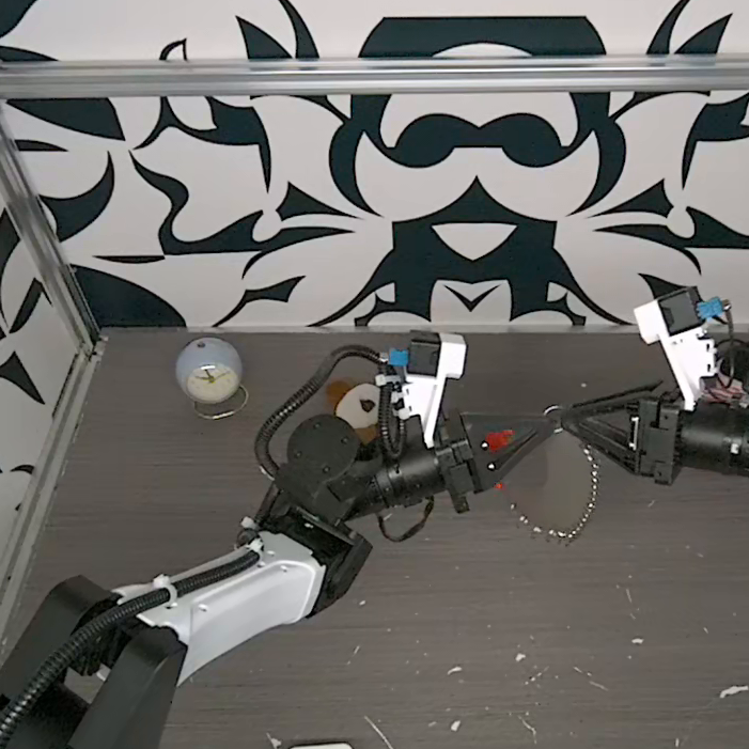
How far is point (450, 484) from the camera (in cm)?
66.6
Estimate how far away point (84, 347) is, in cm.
127.5
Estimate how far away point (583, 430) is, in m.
0.675
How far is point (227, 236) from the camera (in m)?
1.156
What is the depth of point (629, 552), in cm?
100.3
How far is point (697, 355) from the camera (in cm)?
63.7
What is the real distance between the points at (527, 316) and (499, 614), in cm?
51.9
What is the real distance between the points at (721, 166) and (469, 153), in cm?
33.9
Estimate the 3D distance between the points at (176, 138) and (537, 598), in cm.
73.2
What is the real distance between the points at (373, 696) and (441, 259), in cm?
61.8
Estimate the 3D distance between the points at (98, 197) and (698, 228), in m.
0.841
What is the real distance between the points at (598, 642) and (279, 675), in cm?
36.4
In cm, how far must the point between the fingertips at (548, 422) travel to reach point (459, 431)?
8.9
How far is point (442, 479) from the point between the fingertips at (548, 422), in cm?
11.3
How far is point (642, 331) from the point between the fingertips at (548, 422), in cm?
11.8
